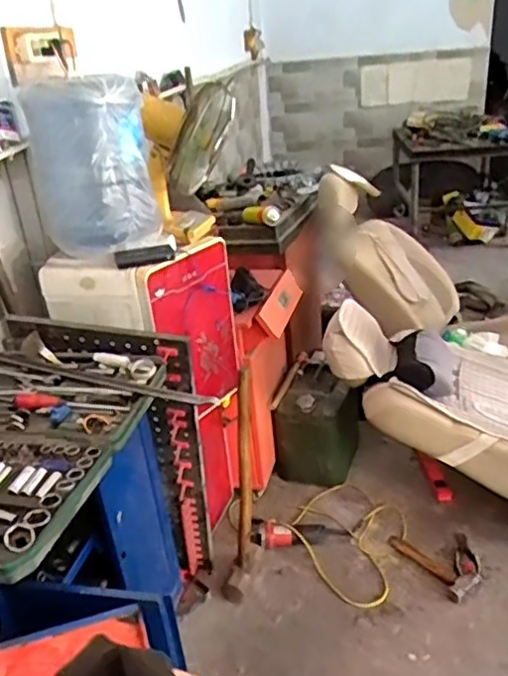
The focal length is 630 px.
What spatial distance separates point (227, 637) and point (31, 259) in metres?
1.196

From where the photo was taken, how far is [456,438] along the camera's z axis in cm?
172.1

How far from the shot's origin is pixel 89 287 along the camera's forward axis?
1635 millimetres

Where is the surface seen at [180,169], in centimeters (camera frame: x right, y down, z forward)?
(-23.9, -54.5, 212.5)

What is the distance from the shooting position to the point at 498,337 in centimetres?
237.0

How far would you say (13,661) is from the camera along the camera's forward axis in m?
0.884

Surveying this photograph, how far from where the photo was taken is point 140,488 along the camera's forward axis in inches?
58.49

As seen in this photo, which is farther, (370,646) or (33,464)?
(370,646)

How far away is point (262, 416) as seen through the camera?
82.04 inches

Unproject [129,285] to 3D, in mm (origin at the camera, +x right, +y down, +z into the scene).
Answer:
(-311, -128, 1612)

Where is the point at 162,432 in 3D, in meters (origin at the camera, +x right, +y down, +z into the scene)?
(-0.232, 0.240, 1.591)

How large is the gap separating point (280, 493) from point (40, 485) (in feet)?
4.276

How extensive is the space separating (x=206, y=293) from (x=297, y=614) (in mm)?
920

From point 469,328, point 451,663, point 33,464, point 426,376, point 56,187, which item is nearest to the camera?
point 33,464

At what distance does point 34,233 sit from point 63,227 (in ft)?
0.548

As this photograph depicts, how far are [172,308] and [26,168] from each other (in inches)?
21.36

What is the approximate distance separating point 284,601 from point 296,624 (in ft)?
0.261

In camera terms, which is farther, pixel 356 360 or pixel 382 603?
pixel 356 360

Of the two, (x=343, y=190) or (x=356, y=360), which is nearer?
(x=356, y=360)

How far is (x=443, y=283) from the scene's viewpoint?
2805 mm

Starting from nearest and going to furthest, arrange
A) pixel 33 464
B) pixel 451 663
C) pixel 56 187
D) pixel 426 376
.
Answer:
1. pixel 33 464
2. pixel 451 663
3. pixel 56 187
4. pixel 426 376

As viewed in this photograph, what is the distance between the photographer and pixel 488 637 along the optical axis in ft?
5.038

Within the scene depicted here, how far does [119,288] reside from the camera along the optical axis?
1.622 metres
